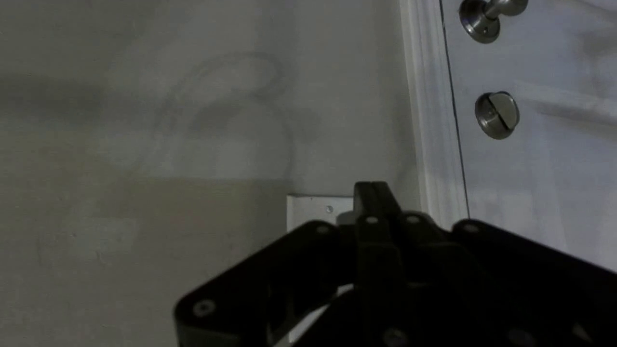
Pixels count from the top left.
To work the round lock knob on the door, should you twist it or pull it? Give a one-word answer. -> Twist
Need depth of the point at (308, 208) from the camera. (in millimetres) No need to be exact. -> 326
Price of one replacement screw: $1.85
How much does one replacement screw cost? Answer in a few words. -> $1.85 per screw
what is distance of the point at (186, 200) to the camera
(in millimetres) No need to be exact. -> 293
Which object has the greater depth, the point at (210, 96) or the point at (510, 160)? -> point at (510, 160)
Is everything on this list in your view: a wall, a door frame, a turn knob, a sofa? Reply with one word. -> No
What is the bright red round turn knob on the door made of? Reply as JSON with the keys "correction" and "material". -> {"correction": "The turn knob is silver-grey, not bright red.", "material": "It looks like metal."}
